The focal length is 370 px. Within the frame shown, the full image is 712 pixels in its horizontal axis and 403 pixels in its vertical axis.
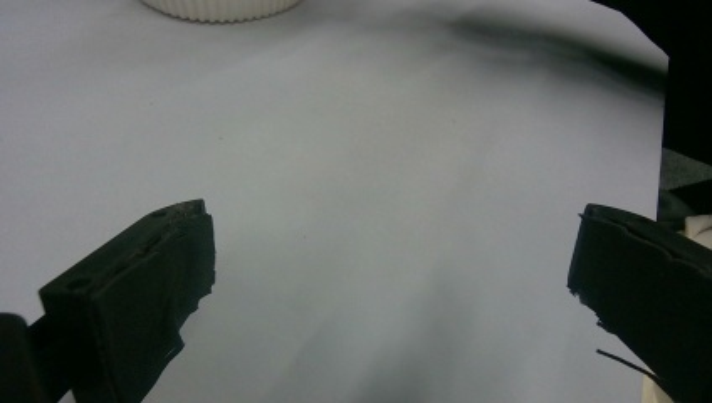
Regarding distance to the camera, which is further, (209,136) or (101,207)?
(209,136)

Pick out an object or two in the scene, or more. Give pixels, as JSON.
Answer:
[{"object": "basket", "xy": [220, 5]}]

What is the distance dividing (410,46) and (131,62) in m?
0.207

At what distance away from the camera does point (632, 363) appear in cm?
15.1

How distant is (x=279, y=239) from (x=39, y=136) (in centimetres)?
13.6

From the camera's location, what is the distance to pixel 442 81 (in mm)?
274

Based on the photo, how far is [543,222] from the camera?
19.5 centimetres

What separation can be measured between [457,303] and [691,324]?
9.9 cm

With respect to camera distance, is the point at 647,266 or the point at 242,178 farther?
the point at 242,178

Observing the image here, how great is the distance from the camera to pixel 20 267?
13.9 cm

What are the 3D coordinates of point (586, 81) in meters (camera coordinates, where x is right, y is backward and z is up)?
(0.198, -0.310, 0.103)

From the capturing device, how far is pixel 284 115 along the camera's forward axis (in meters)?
0.222

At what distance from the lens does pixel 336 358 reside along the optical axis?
0.135 meters

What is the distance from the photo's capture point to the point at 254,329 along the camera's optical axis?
0.137 m

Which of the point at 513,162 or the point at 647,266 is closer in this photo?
the point at 647,266

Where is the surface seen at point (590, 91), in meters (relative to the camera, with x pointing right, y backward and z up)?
(0.194, -0.299, 0.091)

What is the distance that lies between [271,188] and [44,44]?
0.629 feet

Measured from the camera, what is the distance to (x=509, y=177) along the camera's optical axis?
215 millimetres
